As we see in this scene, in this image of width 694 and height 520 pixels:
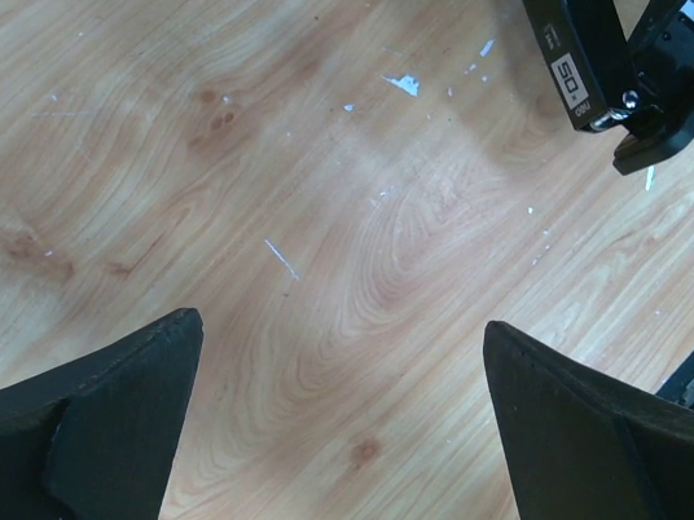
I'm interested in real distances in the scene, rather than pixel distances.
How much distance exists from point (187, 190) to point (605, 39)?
16.8 centimetres

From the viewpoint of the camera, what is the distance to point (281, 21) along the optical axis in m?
0.204

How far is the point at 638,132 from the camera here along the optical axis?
0.189 m

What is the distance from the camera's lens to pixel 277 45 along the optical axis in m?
0.205

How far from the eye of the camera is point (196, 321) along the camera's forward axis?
15.0cm

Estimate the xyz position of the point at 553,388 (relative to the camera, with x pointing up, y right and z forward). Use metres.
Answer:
(-0.025, 0.040, 0.098)

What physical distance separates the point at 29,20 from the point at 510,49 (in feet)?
0.649

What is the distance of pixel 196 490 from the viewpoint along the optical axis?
0.227 m

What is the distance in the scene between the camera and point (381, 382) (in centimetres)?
24.2

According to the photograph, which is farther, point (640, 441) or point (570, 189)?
point (570, 189)

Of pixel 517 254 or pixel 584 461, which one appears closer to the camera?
pixel 584 461

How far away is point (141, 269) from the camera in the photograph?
20.6 centimetres

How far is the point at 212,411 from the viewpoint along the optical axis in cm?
22.3

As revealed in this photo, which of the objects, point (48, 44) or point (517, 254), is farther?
point (517, 254)

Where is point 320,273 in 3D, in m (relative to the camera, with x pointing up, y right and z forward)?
(-0.006, -0.012, 0.226)

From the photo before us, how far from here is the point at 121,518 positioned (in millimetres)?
99

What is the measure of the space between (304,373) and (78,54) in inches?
6.25

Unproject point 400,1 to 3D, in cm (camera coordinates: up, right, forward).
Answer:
(11.0, 2.3, 21.6)

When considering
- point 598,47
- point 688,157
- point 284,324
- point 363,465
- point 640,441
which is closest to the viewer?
point 640,441

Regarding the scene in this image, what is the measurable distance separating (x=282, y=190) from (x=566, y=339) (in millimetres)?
168

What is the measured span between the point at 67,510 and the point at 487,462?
0.756 feet

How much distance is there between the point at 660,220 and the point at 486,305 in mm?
110

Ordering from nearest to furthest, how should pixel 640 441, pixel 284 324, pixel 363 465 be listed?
pixel 640 441, pixel 284 324, pixel 363 465
